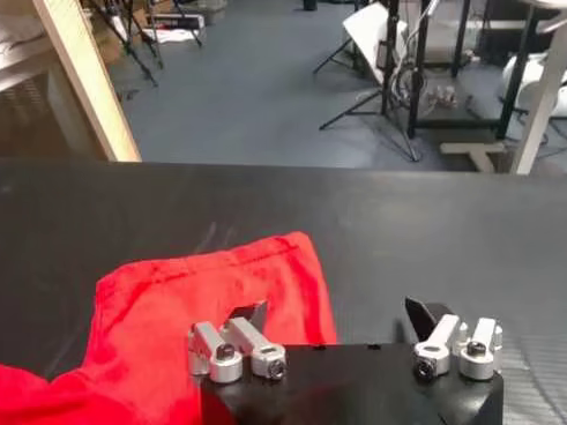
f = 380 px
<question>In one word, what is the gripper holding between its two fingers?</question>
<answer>Nothing</answer>
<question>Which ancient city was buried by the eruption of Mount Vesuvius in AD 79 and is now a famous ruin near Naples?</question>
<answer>Pompeii</answer>
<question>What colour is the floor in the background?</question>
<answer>Blue-grey</answer>
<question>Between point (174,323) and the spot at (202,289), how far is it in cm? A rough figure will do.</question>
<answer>Approximately 3 centimetres.</answer>
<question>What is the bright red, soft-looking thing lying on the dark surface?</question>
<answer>It is a piece of fabric that looks like a garment, possibly a shirt.</answer>
